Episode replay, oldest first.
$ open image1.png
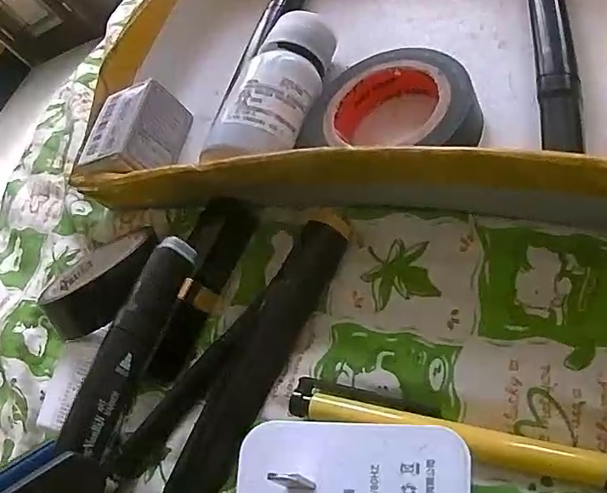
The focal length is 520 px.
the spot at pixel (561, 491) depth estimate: 10.9 cm
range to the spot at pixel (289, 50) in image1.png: 20.5 cm
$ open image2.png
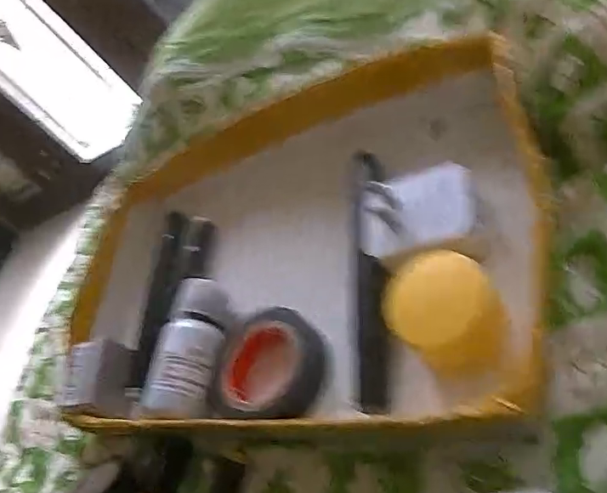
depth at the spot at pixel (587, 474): 14.5 cm
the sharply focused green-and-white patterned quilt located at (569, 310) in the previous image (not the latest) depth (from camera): 12.7 cm
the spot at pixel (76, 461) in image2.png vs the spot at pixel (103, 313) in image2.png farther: the spot at pixel (103, 313) in image2.png
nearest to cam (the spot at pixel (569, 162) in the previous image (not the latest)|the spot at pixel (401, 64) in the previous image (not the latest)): the spot at pixel (569, 162) in the previous image (not the latest)
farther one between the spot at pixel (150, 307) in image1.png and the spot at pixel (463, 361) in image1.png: the spot at pixel (150, 307) in image1.png
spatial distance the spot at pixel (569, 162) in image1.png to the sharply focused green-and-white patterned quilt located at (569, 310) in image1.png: 4.3 cm
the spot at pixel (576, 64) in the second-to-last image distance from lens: 15.4 cm
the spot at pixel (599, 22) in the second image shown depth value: 19.7 cm
